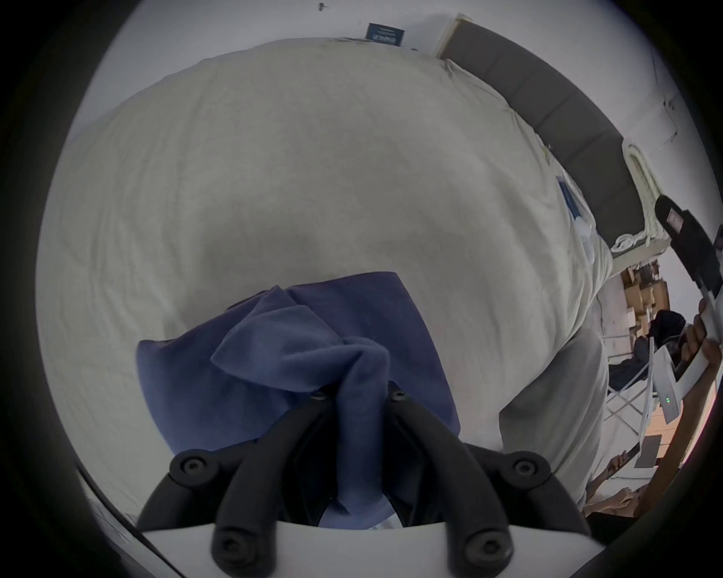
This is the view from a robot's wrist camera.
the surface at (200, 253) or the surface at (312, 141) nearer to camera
the surface at (200, 253)
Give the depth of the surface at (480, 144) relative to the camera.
31.5 cm
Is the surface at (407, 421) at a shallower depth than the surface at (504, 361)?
yep
